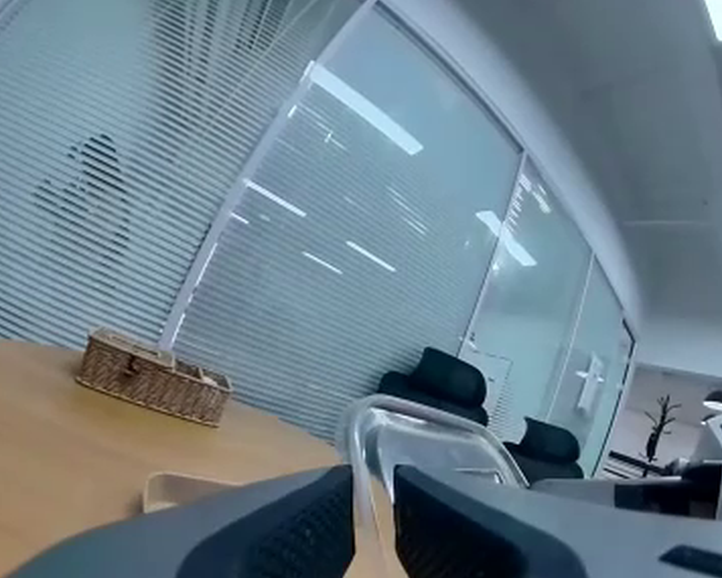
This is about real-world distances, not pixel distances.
A straight line from the point at (420, 98) to the point at (264, 163) would be 0.76 m long.
A straight line from the point at (550, 410) to the point at (236, 199) would be 2.30 m long.
A straight line from the point at (514, 378) to the point at (321, 246) would be 1.34 m long.
Between the point at (321, 246) and the point at (589, 181), the object deeper in the scene is the point at (589, 181).
